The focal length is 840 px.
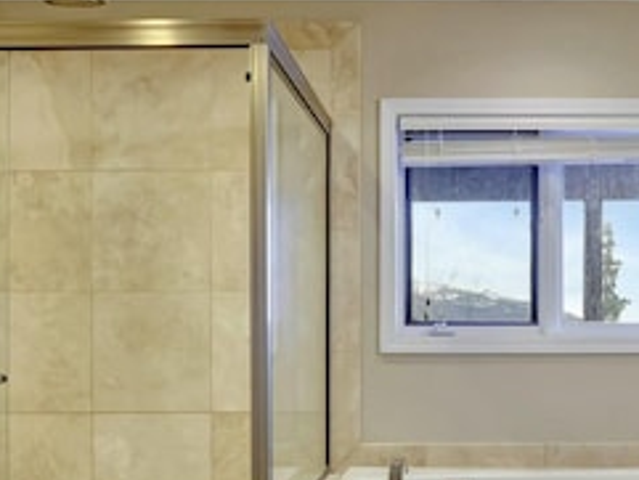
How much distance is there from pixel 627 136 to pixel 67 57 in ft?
6.45

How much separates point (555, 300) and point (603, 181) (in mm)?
480

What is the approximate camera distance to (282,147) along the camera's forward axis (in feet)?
7.71

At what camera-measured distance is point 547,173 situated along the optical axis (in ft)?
10.0

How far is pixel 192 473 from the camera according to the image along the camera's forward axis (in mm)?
3017

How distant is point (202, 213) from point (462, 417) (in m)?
1.16

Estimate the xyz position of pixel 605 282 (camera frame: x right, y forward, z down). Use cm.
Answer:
(107, 300, 16)

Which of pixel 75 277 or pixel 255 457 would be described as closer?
pixel 255 457

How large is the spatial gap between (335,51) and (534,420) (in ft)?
4.90

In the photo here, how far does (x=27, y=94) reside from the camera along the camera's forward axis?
3.10 meters

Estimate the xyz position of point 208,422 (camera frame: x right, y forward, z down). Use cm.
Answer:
(-38, 302, 65)

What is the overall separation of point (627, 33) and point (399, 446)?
1684 millimetres

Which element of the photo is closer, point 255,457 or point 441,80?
point 255,457

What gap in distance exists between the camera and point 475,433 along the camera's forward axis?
2.93m

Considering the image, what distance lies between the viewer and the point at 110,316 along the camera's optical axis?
10.1 feet

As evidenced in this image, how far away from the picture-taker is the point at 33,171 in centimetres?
316

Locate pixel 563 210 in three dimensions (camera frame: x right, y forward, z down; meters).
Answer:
(0.91, 3.05, -0.11)

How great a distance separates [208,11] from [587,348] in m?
1.80

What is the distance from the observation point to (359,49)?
10.1ft

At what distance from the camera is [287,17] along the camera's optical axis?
3.14 m
